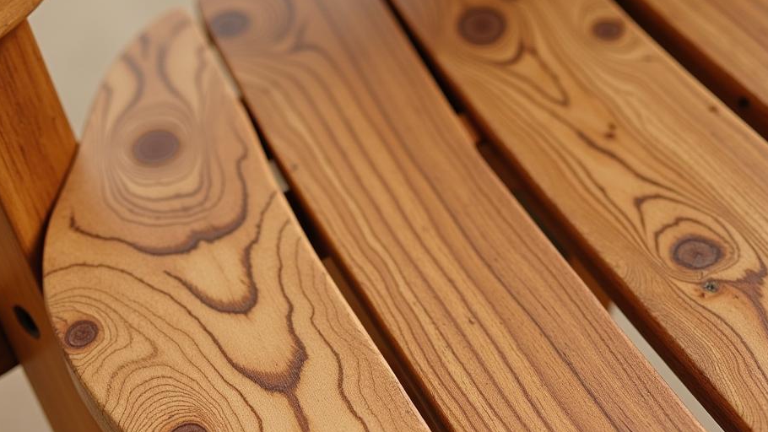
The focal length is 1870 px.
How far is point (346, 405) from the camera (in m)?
0.70
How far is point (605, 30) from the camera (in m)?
0.86
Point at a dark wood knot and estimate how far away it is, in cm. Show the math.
Position in the image: (696, 252)
Endpoints: (673, 251), (722, 253)
Apparent size = √((722 - 673)² + (253 - 251)²) = 49 px
Real size ≈ 2.0 cm
Depth = focal length × real size / apparent size = 1870 × 2.0 / 49 = 76.3 cm
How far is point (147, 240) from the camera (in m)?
0.79
